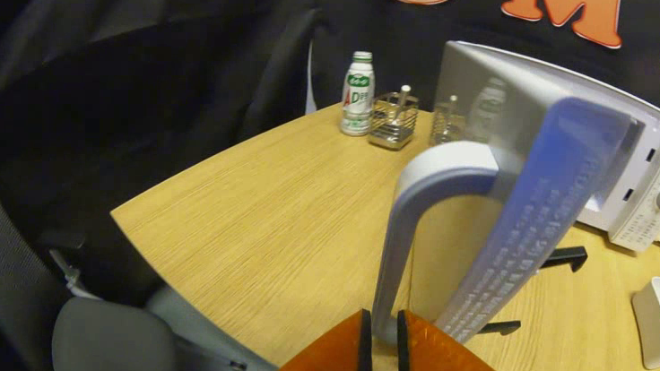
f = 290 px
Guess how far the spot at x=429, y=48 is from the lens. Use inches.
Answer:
About 31.1 inches from the camera.
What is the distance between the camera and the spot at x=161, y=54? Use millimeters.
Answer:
Around 615 millimeters.
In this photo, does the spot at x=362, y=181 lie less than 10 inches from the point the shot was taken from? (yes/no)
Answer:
No
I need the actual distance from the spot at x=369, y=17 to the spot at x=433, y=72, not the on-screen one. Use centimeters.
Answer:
I get 32.3 centimeters.
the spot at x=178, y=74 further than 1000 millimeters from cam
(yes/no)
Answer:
No
